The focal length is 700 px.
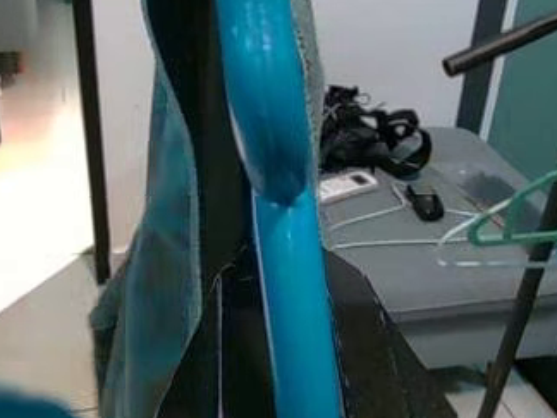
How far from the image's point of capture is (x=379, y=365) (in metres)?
0.077

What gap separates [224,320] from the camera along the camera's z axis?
0.262ft

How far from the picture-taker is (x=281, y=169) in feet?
0.208

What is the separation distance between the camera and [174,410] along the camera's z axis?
0.072m

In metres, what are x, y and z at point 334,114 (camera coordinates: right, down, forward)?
(0.098, -0.170, 1.243)

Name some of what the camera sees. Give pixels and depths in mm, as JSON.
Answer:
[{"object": "blue bar", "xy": [279, 274], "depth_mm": 67}]

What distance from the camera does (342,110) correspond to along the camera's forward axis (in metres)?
1.254

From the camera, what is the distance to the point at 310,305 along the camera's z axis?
0.220 feet

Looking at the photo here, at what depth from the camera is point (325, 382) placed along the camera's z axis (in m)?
0.068

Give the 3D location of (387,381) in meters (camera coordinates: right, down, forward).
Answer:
(0.011, 0.018, 0.076)

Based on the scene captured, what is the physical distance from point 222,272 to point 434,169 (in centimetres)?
125.1

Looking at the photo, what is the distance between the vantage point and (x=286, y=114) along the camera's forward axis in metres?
0.062
